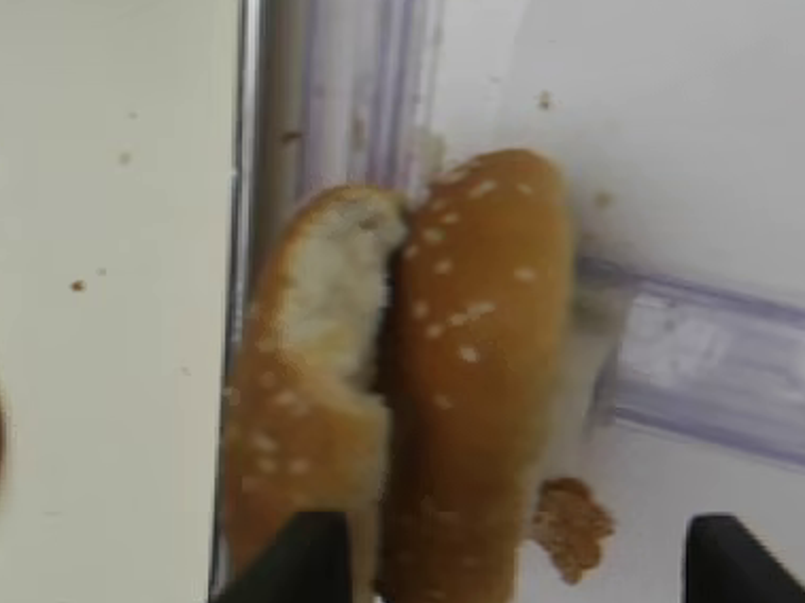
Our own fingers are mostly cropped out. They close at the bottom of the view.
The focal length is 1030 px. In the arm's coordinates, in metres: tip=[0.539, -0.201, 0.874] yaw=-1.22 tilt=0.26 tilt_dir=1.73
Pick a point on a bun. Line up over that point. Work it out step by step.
Bun: at (478, 319)
Where the gripper would land: (622, 358)
Gap right in the image ≈ -0.013 m
Gap up in the image ≈ 0.023 m
Image right, in the arm's axes = (cos(yaw), sin(yaw)) = (cos(-1.22), sin(-1.22)) = (0.344, -0.939)
Image up, in the arm's axes = (-sin(yaw), cos(yaw)) = (0.939, 0.344)
Move = gap right × image right + gap up × image up = -0.013 × (0.344, -0.939) + 0.023 × (0.939, 0.344) = (0.017, 0.020) m
Goal = tip + move = (0.539, -0.201) + (0.017, 0.020) = (0.556, -0.181) m
Distance to move = √(0.017² + 0.020²) = 0.026 m
Lined up before the move (within 0.02 m)? 0.026 ≥ 0.02, so no
